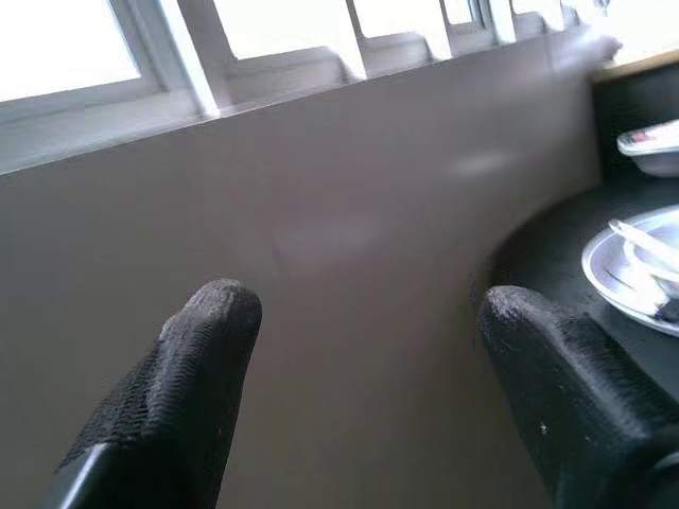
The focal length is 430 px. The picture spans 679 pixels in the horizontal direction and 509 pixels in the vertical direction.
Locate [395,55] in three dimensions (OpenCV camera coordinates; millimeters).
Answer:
(70, -264, 576)

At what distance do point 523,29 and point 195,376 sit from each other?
93.9 cm

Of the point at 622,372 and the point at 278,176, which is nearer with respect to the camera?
the point at 622,372

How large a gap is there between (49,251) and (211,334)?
25.2 centimetres

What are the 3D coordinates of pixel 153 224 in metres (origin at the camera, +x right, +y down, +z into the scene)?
(-0.137, -0.021, 0.312)

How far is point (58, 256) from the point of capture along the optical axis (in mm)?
274

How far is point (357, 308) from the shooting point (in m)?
0.442

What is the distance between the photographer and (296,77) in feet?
1.584

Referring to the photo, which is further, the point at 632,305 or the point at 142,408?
the point at 632,305

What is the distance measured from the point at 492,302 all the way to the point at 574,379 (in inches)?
1.13

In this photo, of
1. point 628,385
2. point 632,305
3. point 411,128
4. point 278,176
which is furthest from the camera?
point 411,128

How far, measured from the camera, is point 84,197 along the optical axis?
283 millimetres

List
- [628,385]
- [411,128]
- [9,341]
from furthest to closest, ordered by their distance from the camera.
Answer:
[411,128] > [9,341] > [628,385]

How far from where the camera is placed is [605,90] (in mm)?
799

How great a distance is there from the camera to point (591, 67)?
0.809 meters

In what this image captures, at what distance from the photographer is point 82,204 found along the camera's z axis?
0.282 meters

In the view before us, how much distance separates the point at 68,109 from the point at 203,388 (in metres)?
0.364

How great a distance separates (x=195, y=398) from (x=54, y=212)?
0.266m

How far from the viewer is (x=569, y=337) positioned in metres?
0.072

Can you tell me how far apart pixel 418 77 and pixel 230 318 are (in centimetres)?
46.6

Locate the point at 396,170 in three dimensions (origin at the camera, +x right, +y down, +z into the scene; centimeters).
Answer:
(5.8, -9.1, 47.1)

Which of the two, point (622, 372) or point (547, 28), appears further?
point (547, 28)

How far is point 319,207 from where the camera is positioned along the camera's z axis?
0.408m
